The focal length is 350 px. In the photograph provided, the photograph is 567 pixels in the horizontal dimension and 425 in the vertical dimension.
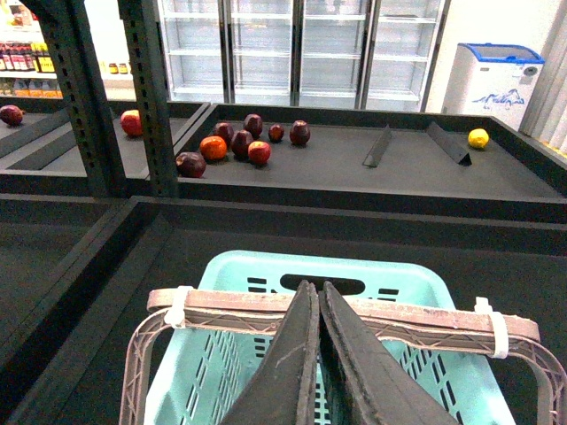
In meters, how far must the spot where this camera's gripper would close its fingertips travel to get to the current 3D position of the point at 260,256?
0.341

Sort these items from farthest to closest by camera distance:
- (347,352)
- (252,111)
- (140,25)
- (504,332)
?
(252,111) → (140,25) → (504,332) → (347,352)

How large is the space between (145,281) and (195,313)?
0.494 metres

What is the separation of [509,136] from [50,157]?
1651 mm

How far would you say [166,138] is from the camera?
29.62 inches

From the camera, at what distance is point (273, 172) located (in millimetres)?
1119

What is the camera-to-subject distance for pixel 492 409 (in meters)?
0.273

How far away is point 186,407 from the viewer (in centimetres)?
32.3

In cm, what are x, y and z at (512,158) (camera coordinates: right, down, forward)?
(81.8, -20.9, 125.1)

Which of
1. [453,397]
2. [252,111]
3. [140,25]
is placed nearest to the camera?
[453,397]

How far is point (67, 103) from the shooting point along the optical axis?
2.330ft

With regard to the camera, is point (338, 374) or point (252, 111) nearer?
point (338, 374)

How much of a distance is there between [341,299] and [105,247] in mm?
673

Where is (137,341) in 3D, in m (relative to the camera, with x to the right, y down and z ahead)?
(-0.097, 0.083, 0.233)

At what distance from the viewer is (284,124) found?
151.9 centimetres

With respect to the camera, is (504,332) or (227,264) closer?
(504,332)

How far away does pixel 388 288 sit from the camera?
0.438 m

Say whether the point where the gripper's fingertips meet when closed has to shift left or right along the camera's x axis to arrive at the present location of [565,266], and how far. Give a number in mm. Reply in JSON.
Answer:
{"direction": "right", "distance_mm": 582}

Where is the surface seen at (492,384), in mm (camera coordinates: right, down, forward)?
(172, 138, 288)

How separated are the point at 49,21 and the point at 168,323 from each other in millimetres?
678

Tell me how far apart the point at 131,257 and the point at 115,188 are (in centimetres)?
23.3

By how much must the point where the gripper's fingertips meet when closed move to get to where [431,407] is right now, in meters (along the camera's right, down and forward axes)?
(0.015, 0.010, -0.044)

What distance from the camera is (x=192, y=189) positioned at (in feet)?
2.891

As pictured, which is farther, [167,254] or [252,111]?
[252,111]

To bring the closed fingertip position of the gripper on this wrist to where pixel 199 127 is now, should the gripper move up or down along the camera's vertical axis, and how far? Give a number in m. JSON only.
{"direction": "up", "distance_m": 0.342}

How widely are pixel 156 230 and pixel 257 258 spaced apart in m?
0.424

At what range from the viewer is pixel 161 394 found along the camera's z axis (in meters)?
0.284
